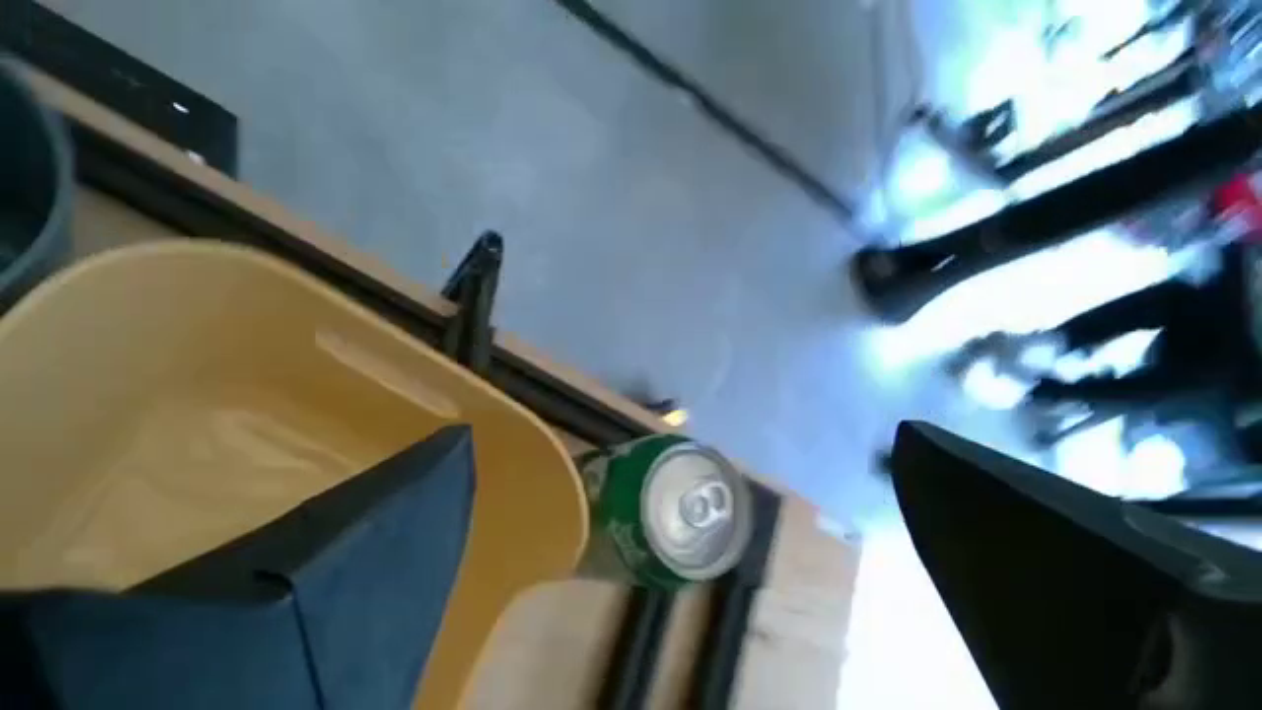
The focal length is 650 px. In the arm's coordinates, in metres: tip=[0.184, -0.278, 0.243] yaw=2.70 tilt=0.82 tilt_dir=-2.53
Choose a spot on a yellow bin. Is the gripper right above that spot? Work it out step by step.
Yellow bin: at (211, 387)
Spot straight below the gripper: (419, 536)
Gap right in the picture ~ -0.095 m
Gap up in the picture ~ 0.057 m
Picture right, in the arm's axes = (cos(yaw), sin(yaw)) = (cos(2.70), sin(2.70)) = (-0.904, 0.427)
Picture up, in the arm's axes = (-sin(yaw), cos(yaw)) = (-0.427, -0.904)
Move = gap right * picture right + gap up * picture up = -0.095 * (-0.904, 0.427) + 0.057 * (-0.427, -0.904) = (0.062, -0.092) m
Target = tip + move = (0.184, -0.278) + (0.062, -0.092) = (0.246, -0.370) m
Length of the move = sqrt(0.062**2 + (-0.092)**2) = 0.111 m
Lined up (within 0.02 m)? 0.111 >= 0.02, so no
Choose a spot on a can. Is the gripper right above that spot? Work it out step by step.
Can: at (667, 492)
Spot straight below the gripper: (419, 536)
Gap right in the picture ~ 0.079 m
Gap up in the picture ~ 0.014 m
Picture right, in the arm's axes = (cos(yaw), sin(yaw)) = (cos(2.70), sin(2.70)) = (-0.904, 0.427)
Picture up, in the arm's axes = (-sin(yaw), cos(yaw)) = (-0.427, -0.904)
Move = gap right * picture right + gap up * picture up = 0.079 * (-0.904, 0.427) + 0.014 * (-0.427, -0.904) = (-0.077, 0.021) m
Target = tip + move = (0.184, -0.278) + (-0.077, 0.021) = (0.107, -0.257) m
Length of the move = sqrt((-0.077)**2 + 0.021**2) = 0.080 m
Lined up (within 0.02 m)? 0.080 >= 0.02, so no
